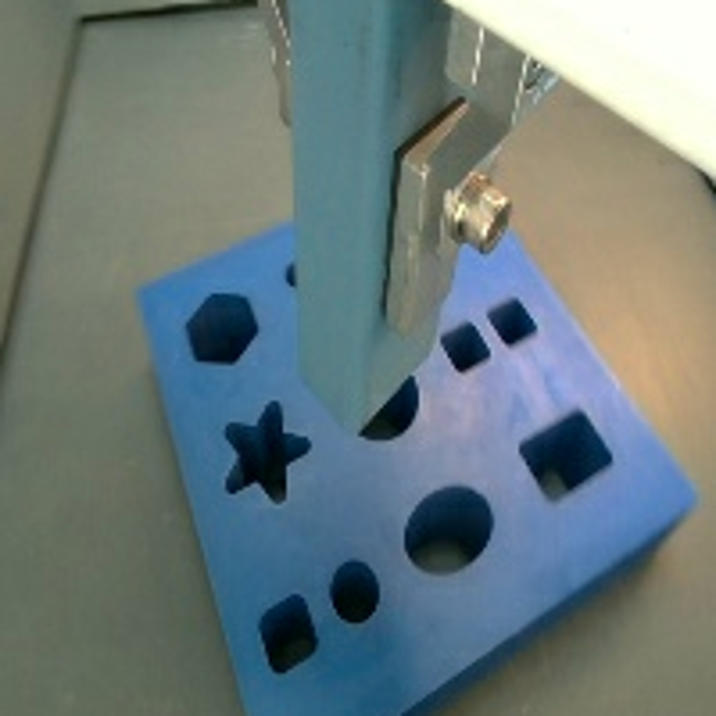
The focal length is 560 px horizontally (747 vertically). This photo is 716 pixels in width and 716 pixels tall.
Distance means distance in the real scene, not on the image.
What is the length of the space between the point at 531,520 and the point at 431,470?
5.1cm

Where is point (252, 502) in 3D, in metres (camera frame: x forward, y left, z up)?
(0.274, 0.052, -0.054)

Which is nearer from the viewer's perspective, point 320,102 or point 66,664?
point 320,102

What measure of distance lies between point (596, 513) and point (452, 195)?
0.202m

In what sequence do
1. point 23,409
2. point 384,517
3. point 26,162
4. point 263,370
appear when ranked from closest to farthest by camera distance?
1. point 384,517
2. point 263,370
3. point 23,409
4. point 26,162

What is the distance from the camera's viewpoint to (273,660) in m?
0.278

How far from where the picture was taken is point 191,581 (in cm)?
30.6

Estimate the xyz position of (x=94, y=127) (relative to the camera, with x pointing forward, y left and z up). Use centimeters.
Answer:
(49.4, 23.7, 15.6)

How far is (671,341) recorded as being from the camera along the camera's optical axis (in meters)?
0.391

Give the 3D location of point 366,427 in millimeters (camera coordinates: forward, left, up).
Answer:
(348, -5, -32)

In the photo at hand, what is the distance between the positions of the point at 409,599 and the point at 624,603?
13.2 cm

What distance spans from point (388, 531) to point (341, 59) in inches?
7.67

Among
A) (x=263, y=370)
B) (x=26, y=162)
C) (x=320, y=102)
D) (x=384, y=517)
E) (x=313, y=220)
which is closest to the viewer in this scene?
(x=320, y=102)

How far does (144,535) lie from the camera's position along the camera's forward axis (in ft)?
1.043

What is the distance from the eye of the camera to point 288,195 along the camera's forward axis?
1.491ft

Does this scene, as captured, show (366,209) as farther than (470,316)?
No

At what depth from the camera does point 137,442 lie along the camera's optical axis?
1.136 feet

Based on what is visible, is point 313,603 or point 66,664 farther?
point 66,664

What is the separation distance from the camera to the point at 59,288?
405 millimetres

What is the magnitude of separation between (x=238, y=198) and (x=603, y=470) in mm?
307

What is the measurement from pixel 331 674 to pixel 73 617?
0.154m

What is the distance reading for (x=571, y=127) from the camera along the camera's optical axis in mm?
501

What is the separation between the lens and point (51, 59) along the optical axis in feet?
1.678
